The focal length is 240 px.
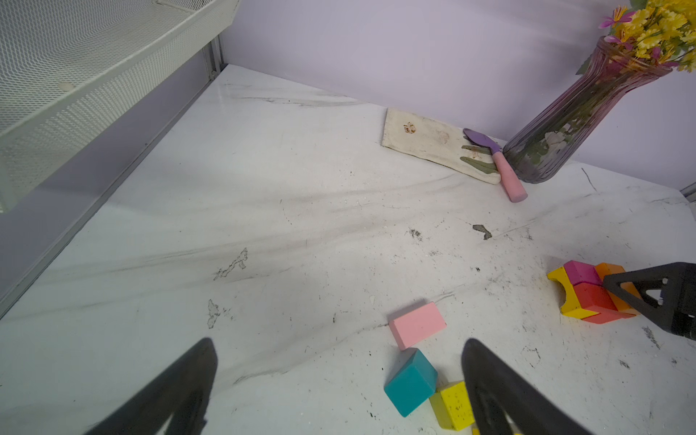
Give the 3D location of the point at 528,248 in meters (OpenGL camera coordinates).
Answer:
(0.303, -0.051, -0.396)

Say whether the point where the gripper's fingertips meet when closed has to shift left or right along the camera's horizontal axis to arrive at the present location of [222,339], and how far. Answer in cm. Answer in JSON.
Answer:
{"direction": "left", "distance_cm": 11.9}

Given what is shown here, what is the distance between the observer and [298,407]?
0.229 m

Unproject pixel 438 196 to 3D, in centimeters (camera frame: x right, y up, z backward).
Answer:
(16.8, 2.9, -42.4)

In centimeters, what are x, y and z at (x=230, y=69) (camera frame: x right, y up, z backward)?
(-23.4, 28.6, -51.8)

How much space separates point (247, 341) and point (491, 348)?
281mm

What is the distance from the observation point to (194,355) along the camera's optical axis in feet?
0.272

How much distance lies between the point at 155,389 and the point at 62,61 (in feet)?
1.101

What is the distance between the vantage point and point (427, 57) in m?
0.488

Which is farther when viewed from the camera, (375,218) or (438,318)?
(375,218)

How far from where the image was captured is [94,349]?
224mm

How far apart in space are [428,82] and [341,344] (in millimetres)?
502

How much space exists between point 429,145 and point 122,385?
52.9cm

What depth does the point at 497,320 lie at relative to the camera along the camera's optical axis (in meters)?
0.315

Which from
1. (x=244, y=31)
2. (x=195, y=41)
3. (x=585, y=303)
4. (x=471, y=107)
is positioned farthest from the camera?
(x=471, y=107)

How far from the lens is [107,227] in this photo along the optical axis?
0.946ft

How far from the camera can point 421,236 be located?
0.368 meters

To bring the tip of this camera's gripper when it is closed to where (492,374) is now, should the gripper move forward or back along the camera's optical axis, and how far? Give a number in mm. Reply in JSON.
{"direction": "back", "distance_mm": 17}

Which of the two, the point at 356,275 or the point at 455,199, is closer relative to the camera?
the point at 356,275

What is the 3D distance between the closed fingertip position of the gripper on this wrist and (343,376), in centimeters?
18.6

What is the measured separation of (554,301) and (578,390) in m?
0.102

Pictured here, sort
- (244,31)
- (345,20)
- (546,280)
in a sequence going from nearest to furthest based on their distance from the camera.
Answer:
(546,280)
(345,20)
(244,31)

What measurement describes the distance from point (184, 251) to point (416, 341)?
0.283 metres

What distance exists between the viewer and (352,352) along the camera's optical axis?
26.3cm

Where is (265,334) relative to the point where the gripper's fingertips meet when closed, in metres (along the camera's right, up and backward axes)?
(-0.079, -0.067, -0.164)

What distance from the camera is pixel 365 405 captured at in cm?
23.9
